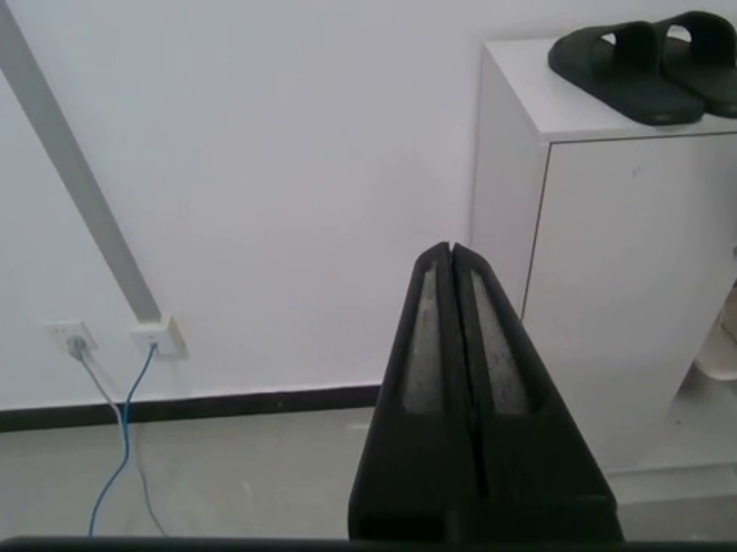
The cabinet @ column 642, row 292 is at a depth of 58.2 centimetres.
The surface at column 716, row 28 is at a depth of 51.1 centimetres.
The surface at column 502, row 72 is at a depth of 56.9 centimetres.
